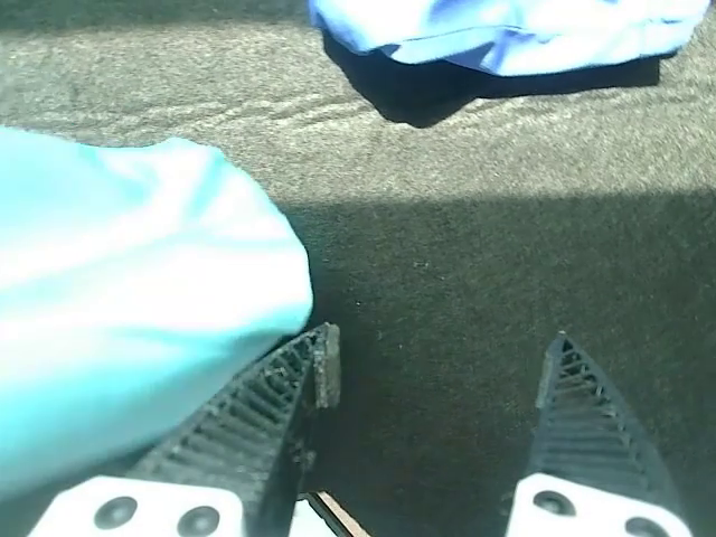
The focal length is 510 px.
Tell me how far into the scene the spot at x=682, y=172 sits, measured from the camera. Roughly 254 millimeters from the viewpoint.
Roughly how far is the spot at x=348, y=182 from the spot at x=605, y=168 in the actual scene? It comes to 128 millimeters.
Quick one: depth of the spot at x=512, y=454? Close to 281 millimeters.
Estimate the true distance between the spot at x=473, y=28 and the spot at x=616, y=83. It comes to 87 millimeters.
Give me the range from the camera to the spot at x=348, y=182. I'd estimate 252 millimeters.
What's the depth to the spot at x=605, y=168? Somewhere near 253 millimeters.
